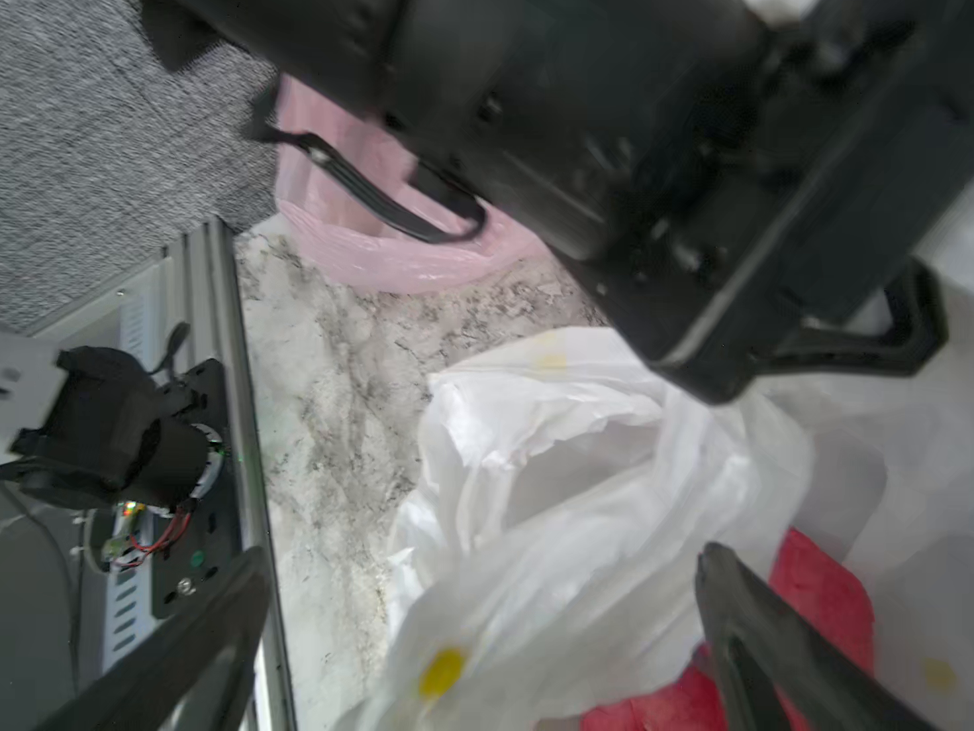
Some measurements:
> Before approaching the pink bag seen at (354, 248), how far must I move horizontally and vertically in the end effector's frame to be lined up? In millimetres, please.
It's 122mm left and 37mm down in the gripper's frame.
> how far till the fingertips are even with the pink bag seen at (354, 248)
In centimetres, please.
32.2cm in the pointing direction.
